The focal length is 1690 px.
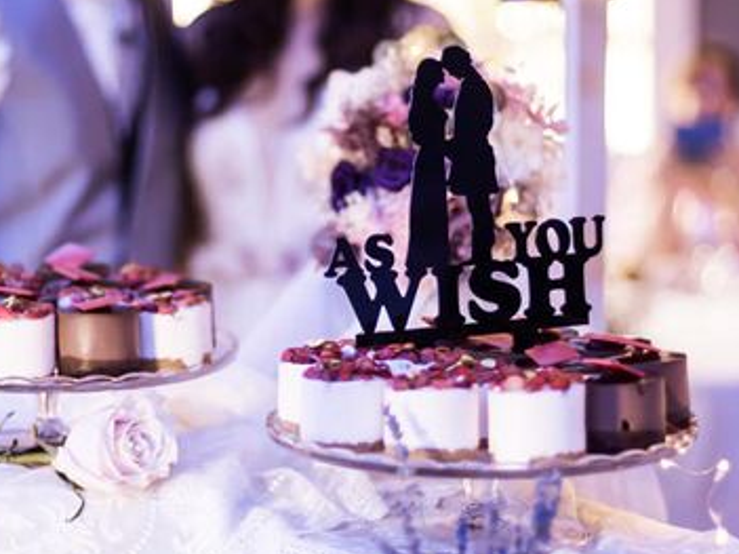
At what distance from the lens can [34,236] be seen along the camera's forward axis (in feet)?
14.6

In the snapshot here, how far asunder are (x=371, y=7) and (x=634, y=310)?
1251mm

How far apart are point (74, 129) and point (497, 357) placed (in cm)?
236

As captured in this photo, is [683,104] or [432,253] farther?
[683,104]

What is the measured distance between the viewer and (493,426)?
2.17 metres

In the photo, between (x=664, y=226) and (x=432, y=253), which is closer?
(x=432, y=253)

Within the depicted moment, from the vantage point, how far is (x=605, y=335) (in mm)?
2498

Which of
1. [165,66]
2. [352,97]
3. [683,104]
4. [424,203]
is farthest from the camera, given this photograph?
[683,104]

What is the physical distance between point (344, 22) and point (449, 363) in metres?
2.85

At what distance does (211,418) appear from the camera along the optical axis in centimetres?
287

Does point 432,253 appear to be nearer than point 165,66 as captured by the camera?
Yes

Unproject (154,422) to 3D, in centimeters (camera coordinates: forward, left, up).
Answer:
(246, 31, -21)

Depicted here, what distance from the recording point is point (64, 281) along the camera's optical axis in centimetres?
286

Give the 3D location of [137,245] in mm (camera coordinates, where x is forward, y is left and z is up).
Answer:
(4782, 658, 90)

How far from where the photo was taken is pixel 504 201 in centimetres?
277

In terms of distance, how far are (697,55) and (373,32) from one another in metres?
1.67

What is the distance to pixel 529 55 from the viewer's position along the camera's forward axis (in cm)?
672

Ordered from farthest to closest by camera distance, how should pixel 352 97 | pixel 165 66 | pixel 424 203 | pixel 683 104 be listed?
pixel 683 104
pixel 165 66
pixel 352 97
pixel 424 203

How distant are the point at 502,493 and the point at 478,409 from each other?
1.21ft

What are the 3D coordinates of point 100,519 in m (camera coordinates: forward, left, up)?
(2.44, 0.39, -0.35)

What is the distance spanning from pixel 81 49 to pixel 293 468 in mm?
2052

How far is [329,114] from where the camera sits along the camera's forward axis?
292 centimetres

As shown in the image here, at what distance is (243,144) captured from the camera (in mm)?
5105
